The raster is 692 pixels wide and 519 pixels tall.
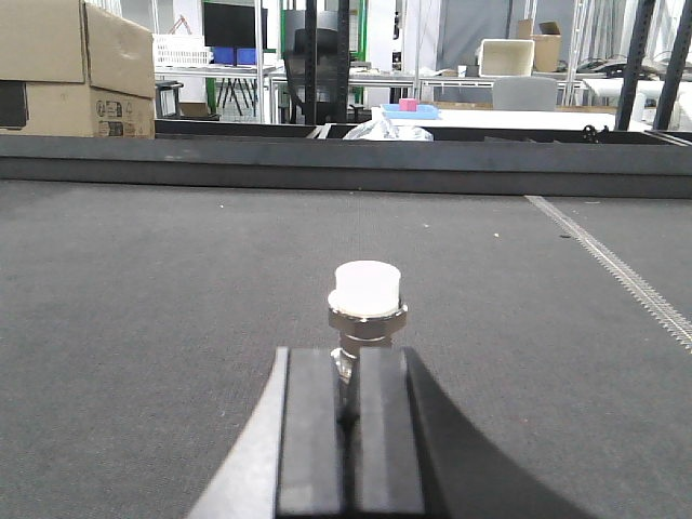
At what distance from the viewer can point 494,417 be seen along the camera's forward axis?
35.8 centimetres

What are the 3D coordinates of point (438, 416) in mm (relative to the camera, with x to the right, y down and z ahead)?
(15, 29, 88)

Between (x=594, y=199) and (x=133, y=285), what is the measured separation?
28.20 inches

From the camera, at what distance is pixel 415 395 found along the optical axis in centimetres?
9.3

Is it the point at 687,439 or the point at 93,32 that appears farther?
the point at 93,32

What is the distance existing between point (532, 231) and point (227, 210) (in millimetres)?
436

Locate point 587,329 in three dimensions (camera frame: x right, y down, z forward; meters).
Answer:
(0.215, 0.078, 0.479)

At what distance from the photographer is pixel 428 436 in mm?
82

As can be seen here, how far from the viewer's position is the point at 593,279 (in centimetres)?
58.5

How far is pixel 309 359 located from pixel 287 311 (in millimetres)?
401

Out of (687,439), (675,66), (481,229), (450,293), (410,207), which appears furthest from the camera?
(675,66)

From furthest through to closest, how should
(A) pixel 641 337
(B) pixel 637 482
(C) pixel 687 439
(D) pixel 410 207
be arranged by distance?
1. (D) pixel 410 207
2. (A) pixel 641 337
3. (C) pixel 687 439
4. (B) pixel 637 482

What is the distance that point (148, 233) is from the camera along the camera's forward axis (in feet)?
2.294

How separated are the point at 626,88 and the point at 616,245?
4.381 feet

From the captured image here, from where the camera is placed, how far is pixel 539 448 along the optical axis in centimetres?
33.2

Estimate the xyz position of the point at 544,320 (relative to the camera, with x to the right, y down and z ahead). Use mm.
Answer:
(181, 72, 490)

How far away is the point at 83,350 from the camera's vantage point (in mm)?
432

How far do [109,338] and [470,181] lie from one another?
2.112 ft

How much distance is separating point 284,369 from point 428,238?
1.999 feet

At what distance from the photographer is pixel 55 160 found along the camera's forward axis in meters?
0.908

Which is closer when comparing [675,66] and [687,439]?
[687,439]

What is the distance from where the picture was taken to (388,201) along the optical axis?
33.60 inches

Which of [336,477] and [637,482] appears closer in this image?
[336,477]
